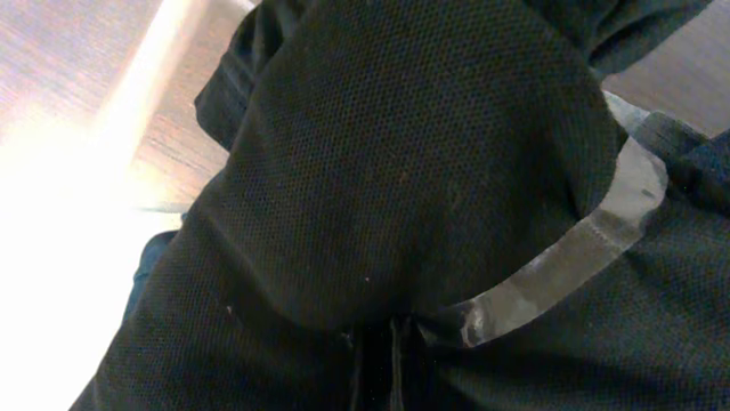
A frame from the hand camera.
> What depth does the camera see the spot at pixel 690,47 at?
18.6 cm from the camera.
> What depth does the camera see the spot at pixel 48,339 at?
25.0 cm from the camera.
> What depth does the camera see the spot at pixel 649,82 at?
18.8 cm from the camera.
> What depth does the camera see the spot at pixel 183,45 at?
22.2 cm from the camera.
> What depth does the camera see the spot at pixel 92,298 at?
24.3 cm from the camera.
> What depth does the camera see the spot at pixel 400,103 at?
6.2 cm from the camera.
